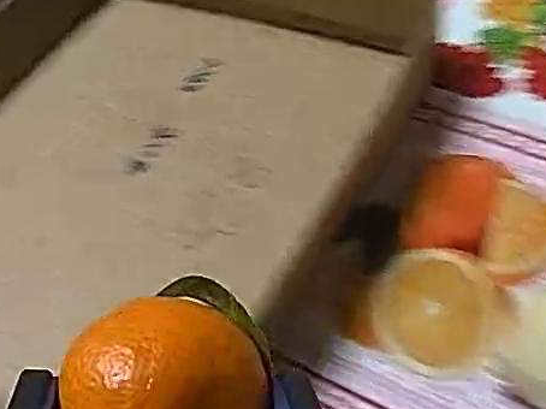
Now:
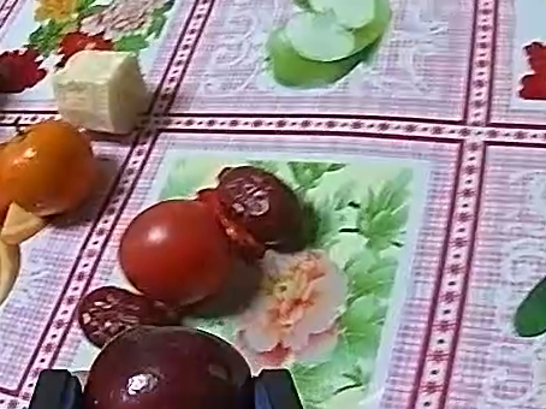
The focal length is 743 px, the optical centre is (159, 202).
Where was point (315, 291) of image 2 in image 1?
out of view
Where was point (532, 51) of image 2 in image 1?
out of view
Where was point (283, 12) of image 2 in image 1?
out of view
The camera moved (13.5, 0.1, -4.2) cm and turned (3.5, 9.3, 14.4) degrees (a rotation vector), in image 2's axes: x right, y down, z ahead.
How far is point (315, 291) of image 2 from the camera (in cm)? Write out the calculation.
Match in image 1: out of view, so can't triangulate
Estimated depth: about 21.9 cm
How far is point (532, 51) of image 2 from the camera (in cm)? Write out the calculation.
Match in image 1: out of view, so can't triangulate
Estimated depth: about 24.0 cm
